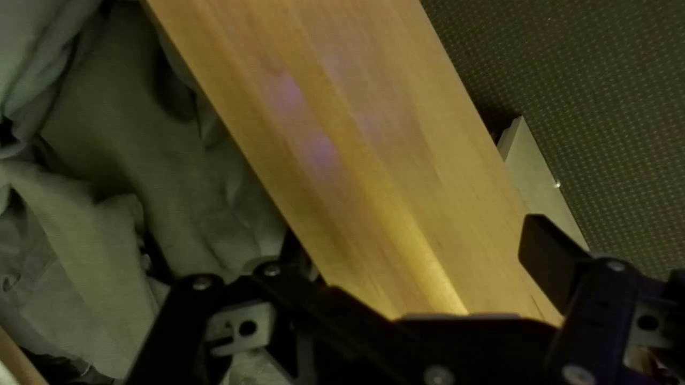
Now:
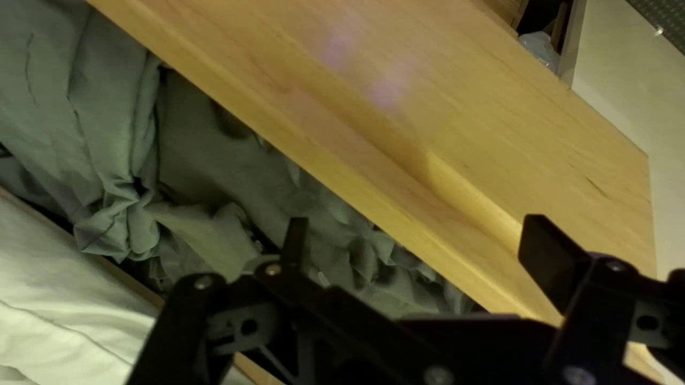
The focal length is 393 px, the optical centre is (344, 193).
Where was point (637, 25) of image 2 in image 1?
[543, 173]
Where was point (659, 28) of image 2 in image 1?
[558, 181]
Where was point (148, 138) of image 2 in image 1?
[49, 74]
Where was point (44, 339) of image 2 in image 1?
out of view
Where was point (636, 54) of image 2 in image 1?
[539, 195]
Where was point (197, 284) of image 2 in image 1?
on the gripper
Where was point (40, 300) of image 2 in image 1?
out of view
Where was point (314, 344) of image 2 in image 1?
on the gripper
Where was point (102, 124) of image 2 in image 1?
out of view
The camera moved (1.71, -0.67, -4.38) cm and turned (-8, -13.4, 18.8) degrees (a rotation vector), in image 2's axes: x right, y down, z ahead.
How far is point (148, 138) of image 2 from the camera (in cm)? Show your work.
Same point in image 1: (49, 74)
Lens distortion: small
Corrected for the turn = (49, 74) rotated by (8, 13.4, -18.8) degrees = (138, 112)
Disparity in y = 112 - 138 = -26 px
Pixels from centre = 112 - 193 = -81 px
Depth = (focal length * move down - pixels from centre * move ahead) / disparity = (393 * (-0.67) - (-81) * (-4.38)) / (-26) = (-263.31 - 354.78) / (-26) = -618.09 / (-26) = 23.8 cm
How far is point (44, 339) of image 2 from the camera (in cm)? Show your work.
Same point in image 1: out of view, so can't triangulate
Depth ~ 33.0 cm
